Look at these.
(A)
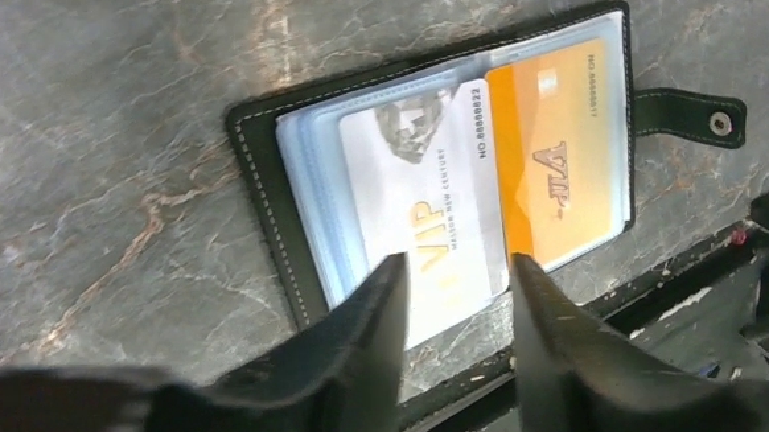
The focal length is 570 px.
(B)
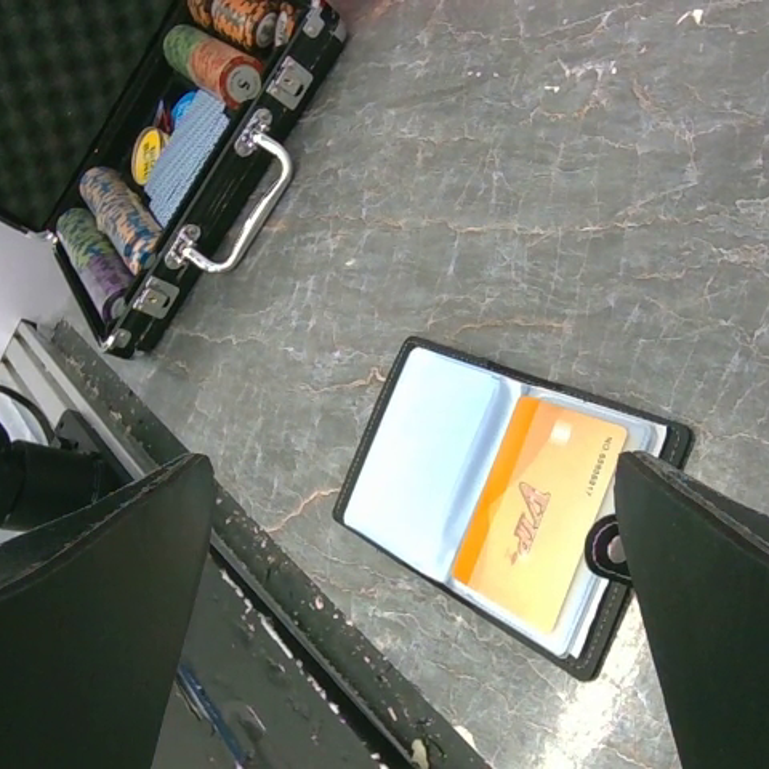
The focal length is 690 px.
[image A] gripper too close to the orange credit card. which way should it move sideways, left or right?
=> left
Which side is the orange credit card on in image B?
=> right
